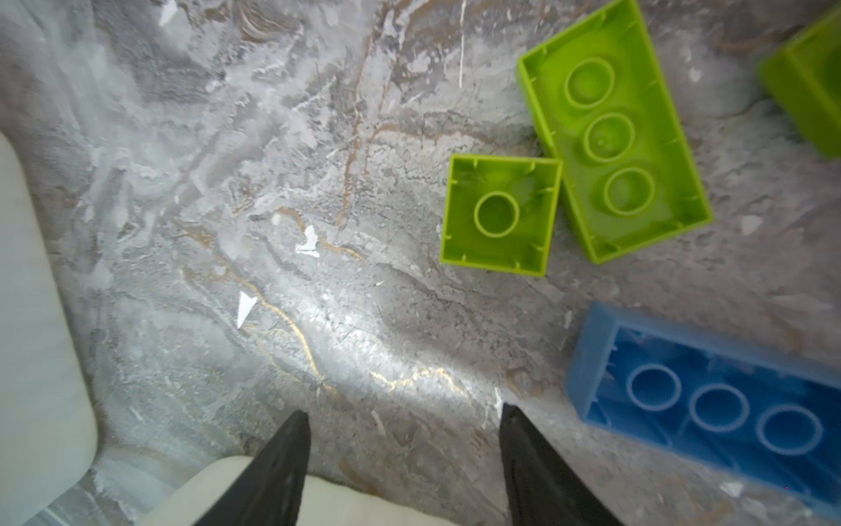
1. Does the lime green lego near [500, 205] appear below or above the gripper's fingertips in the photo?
above
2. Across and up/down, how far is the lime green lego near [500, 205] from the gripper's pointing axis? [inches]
1.3 inches right, then 2.3 inches up
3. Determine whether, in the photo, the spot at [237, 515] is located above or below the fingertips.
below
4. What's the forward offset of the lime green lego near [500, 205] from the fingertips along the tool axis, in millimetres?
~29 millimetres
